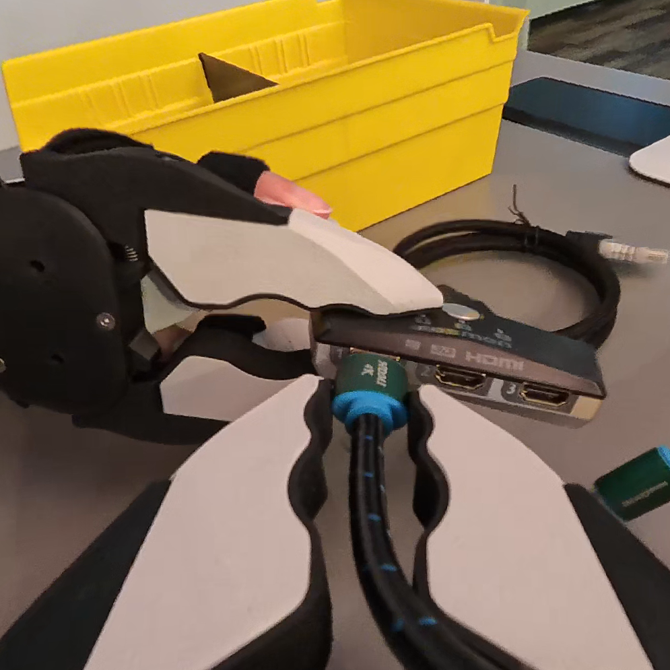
**Question:** Tell which is farther away: the small dark HDMI switch at (464, 355) or the yellow bin at (289, 106). Use a full sentence.
**Answer:** Of the small dark HDMI switch at (464, 355) and the yellow bin at (289, 106), the camera is farther from the yellow bin.

**Question:** hey which is further back, the point at (324, 270) or the point at (39, 22)
Use a full sentence.
**Answer:** Comparing how far the point at (324, 270) and the point at (39, 22) are from the camera, the farther is the point at (39, 22).

**Question:** Of the point at (635, 356) and the point at (283, 359), which lies nearer to the camera? Use a full sentence.
**Answer:** For the point at (635, 356) versus the point at (283, 359), closer to the camera is the point at (283, 359).

**Question:** How much farther into the scene does the point at (382, 183) lie than the point at (88, 339), in inches? Use a full sentence.
**Answer:** The depth of the point at (382, 183) exceeds that of the point at (88, 339) by 7.7 in.

